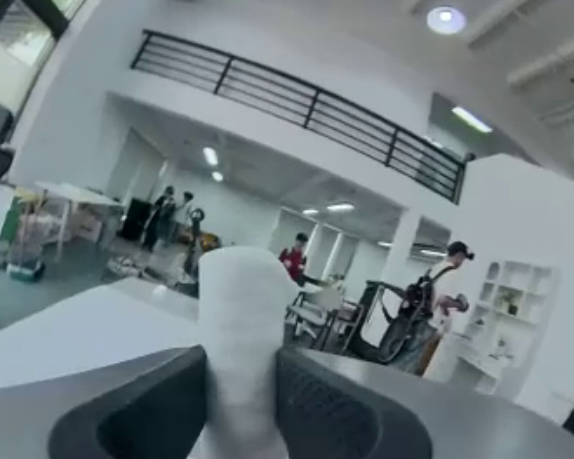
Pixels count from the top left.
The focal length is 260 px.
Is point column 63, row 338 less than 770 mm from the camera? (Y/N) Y
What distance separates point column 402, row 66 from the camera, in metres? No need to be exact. 4.13 m
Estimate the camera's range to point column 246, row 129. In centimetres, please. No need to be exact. 354 cm
